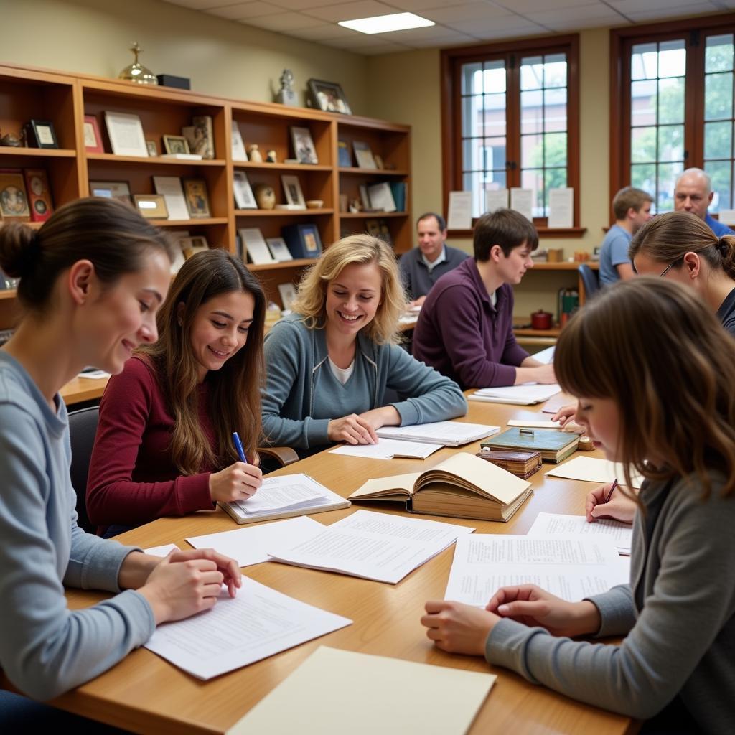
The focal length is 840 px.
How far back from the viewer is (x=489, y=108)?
6836 mm

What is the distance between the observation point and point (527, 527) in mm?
1667

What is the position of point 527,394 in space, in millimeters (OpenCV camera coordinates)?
(568, 95, 2988)

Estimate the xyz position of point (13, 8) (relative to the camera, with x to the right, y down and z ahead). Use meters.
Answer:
(-1.73, -1.75, 4.12)

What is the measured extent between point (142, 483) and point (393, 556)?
2.05 feet

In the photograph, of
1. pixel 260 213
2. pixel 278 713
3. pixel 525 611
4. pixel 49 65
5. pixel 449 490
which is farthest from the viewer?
pixel 260 213

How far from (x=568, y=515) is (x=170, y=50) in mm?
4311

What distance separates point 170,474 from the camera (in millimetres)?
2012

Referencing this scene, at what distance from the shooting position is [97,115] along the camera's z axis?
444 centimetres

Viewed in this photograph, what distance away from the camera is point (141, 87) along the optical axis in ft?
14.4

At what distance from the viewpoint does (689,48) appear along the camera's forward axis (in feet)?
19.9

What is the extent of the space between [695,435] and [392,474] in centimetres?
110

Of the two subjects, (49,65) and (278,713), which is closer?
(278,713)

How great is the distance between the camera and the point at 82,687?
1.08 metres

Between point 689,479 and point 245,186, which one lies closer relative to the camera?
point 689,479

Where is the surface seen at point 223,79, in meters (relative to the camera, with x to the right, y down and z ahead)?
(-0.94, -1.89, 5.53)

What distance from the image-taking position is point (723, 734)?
3.50 ft

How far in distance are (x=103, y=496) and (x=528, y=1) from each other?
4701 millimetres

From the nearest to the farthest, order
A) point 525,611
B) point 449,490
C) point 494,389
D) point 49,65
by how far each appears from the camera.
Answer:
1. point 525,611
2. point 449,490
3. point 494,389
4. point 49,65

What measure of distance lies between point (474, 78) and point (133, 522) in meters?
5.89

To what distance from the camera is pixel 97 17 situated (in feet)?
15.0

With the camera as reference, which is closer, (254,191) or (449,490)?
(449,490)

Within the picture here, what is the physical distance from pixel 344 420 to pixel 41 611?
1398 mm
